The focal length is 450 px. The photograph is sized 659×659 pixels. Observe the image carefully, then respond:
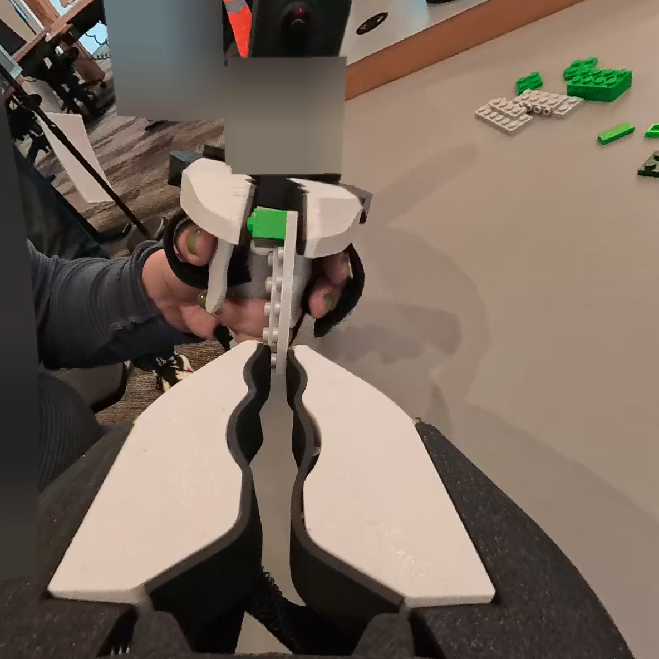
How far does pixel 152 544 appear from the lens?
0.063 meters

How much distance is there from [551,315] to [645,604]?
13.4cm

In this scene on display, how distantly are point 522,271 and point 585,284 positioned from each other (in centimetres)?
3.2

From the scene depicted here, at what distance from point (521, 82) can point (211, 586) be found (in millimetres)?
418

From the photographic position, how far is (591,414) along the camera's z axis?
20.6cm

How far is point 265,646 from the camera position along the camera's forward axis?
0.190 metres

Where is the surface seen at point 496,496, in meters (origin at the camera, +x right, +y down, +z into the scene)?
(0.029, 0.030, 0.080)

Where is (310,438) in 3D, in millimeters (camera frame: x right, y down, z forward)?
(-4, 23, 91)

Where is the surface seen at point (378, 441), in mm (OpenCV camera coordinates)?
(9, 23, 90)

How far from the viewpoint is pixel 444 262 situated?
0.302 meters

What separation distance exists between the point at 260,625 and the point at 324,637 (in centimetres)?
3.5

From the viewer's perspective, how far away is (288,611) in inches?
7.65

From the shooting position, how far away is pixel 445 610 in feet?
0.196

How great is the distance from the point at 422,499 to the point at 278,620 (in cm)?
16.2

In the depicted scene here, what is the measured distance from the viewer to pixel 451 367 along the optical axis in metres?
0.249

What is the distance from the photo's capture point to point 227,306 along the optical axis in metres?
0.225

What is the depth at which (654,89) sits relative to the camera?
322mm
